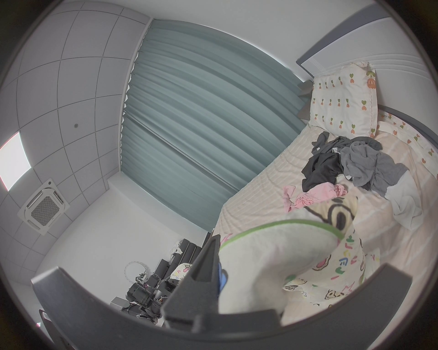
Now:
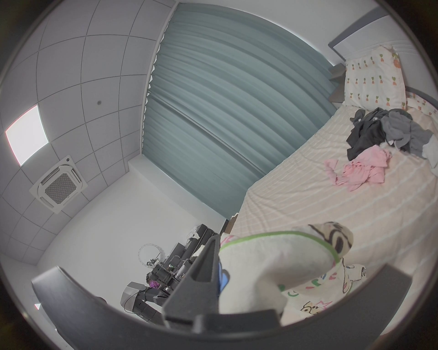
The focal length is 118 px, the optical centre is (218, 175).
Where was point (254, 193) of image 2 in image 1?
[227, 211]
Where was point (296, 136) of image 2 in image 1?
[265, 154]
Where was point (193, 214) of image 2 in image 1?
[174, 229]
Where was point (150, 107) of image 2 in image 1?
[126, 127]
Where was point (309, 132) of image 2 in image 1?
[278, 149]
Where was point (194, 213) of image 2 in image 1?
[176, 229]
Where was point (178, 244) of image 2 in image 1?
[162, 260]
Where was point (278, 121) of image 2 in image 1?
[247, 141]
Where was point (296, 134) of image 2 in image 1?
[265, 152]
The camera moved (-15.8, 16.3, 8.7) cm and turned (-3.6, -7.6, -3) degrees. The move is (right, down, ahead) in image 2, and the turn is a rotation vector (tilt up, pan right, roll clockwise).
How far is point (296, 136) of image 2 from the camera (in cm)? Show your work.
Same point in image 1: (265, 154)
Lens distortion: too large to triangulate
Depth by eye ~ 126.4 cm
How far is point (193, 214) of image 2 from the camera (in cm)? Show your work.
Same point in image 1: (174, 229)
Lens distortion: too large to triangulate
Depth by eye ~ 259.7 cm
